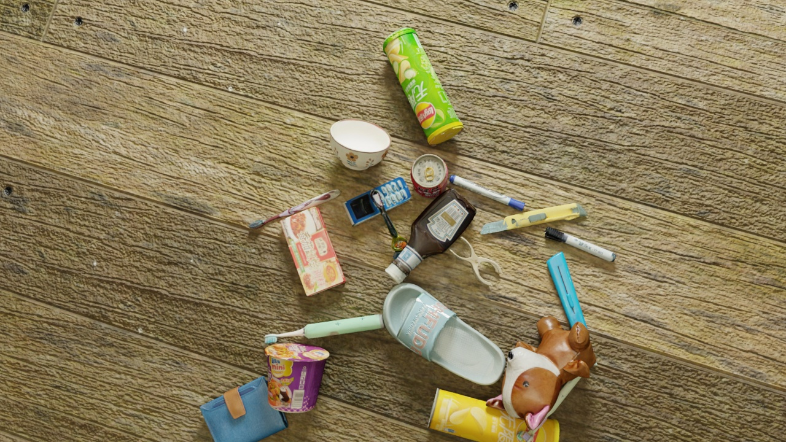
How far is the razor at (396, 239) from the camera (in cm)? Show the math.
Opposite edges: (373, 189), (398, 255)
Actual size parallel to the image plane ~ 12.8 cm
Size in pixels = sqrt((398 - 373)**2 + (255 - 189)**2) = 71 px
Focal length ~ 560 px
Distance from the camera = focal length * actual size / size in pixels = 560 * 12.8 / 71 = 101.0 cm
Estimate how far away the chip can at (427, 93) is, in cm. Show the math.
Opposite edges: (395, 31), (449, 139)
Actual size parallel to the image plane ~ 22.5 cm
Size in pixels = sqrt((449 - 395)**2 + (139 - 31)**2) = 121 px
Distance from the camera = focal length * actual size / size in pixels = 560 * 22.5 / 121 = 104.1 cm
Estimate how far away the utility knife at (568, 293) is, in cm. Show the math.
Opposite edges: (560, 252), (585, 326)
Actual size parallel to the image plane ~ 14.0 cm
Size in pixels = sqrt((585 - 560)**2 + (326 - 252)**2) = 78 px
Distance from the camera = focal length * actual size / size in pixels = 560 * 14.0 / 78 = 100.5 cm
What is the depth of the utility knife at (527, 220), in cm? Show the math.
Opposite edges: (482, 226), (584, 209)
Actual size parallel to the image plane ~ 18.9 cm
Size in pixels = sqrt((584 - 482)**2 + (226 - 209)**2) = 103 px
Distance from the camera = focal length * actual size / size in pixels = 560 * 18.9 / 103 = 102.8 cm
